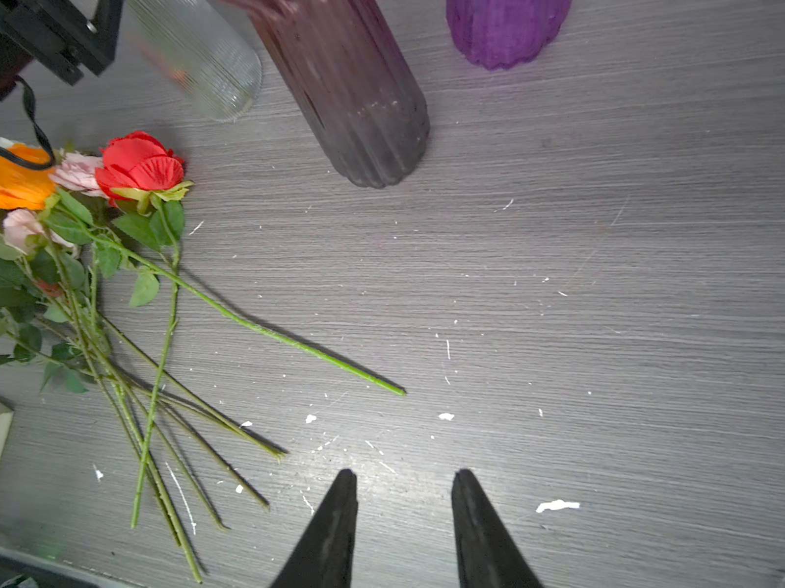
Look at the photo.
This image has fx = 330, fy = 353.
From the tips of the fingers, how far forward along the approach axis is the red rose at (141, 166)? Roughly 12.2 in
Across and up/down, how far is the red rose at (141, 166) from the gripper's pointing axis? 10.8 in left, 1.9 in up
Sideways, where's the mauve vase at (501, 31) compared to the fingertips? 3.2 in right
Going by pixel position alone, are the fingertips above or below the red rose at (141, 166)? Below
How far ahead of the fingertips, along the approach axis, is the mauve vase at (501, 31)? Roughly 10.6 in
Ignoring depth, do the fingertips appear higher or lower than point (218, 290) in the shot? Lower
